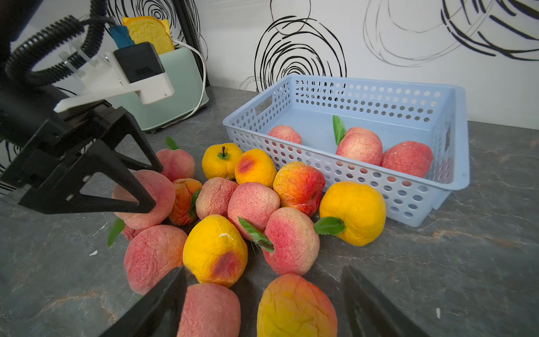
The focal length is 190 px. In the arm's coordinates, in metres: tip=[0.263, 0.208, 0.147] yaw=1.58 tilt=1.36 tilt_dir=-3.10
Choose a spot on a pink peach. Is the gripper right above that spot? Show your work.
Pink peach: pixel (154, 181)
Going straight down, the gripper lands at: (282, 322)
Error right in the picture ≈ -0.140 m
Error up in the picture ≈ 0.123 m
Picture right, in the arm's axes = (cos(yaw), sin(yaw)) = (cos(1.58), sin(1.58)) = (-0.009, 1.000)
Picture up, in the arm's axes = (-sin(yaw), cos(yaw)) = (-1.000, -0.009)
Move = error right × picture right + error up × picture up = -0.140 × (-0.009, 1.000) + 0.123 × (-1.000, -0.009) = (-0.122, -0.141) m
New position = tip + move = (0.263, 0.208) + (-0.122, -0.141) = (0.141, 0.067) m
Distance to move = √((-0.122)² + (-0.141)²) = 0.186 m
Lined up (within 0.02 m)? 0.186 ≥ 0.02, so no
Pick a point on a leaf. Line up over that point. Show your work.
Leaf: pixel (261, 239)
Going straight down, the gripper lands at: (282, 322)
Error right in the picture ≈ -0.018 m
Error up in the picture ≈ 0.072 m
Picture right, in the arm's axes = (cos(yaw), sin(yaw)) = (cos(1.58), sin(1.58)) = (-0.009, 1.000)
Picture up, in the arm's axes = (-sin(yaw), cos(yaw)) = (-1.000, -0.009)
Move = error right × picture right + error up × picture up = -0.018 × (-0.009, 1.000) + 0.072 × (-1.000, -0.009) = (-0.072, -0.019) m
New position = tip + move = (0.263, 0.208) + (-0.072, -0.019) = (0.191, 0.189) m
Distance to move = √((-0.072)² + (-0.019)²) = 0.074 m
Lined up before the move (within 0.02 m)? 0.074 ≥ 0.02, so no
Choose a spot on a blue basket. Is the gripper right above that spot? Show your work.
Blue basket: pixel (420, 113)
Going straight down, the gripper lands at: (282, 322)
Error right in the picture ≈ 0.288 m
Error up in the picture ≈ 0.305 m
Picture right, in the arm's axes = (cos(yaw), sin(yaw)) = (cos(1.58), sin(1.58)) = (-0.009, 1.000)
Picture up, in the arm's axes = (-sin(yaw), cos(yaw)) = (-1.000, -0.009)
Move = error right × picture right + error up × picture up = 0.288 × (-0.009, 1.000) + 0.305 × (-1.000, -0.009) = (-0.308, 0.285) m
New position = tip + move = (0.263, 0.208) + (-0.308, 0.285) = (-0.045, 0.493) m
Distance to move = √((-0.308)² + 0.285²) = 0.420 m
Lined up (within 0.02 m)? 0.420 ≥ 0.02, so no
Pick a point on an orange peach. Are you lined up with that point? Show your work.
Orange peach: pixel (300, 181)
Going straight down, the gripper lands at: (282, 322)
Error right in the picture ≈ 0.033 m
Error up in the picture ≈ 0.134 m
Picture right, in the arm's axes = (cos(yaw), sin(yaw)) = (cos(1.58), sin(1.58)) = (-0.009, 1.000)
Picture up, in the arm's axes = (-sin(yaw), cos(yaw)) = (-1.000, -0.009)
Move = error right × picture right + error up × picture up = 0.033 × (-0.009, 1.000) + 0.134 × (-1.000, -0.009) = (-0.134, 0.032) m
New position = tip + move = (0.263, 0.208) + (-0.134, 0.032) = (0.129, 0.240) m
Distance to move = √((-0.134)² + 0.032²) = 0.138 m
Lined up (within 0.02 m)? 0.138 ≥ 0.02, so no
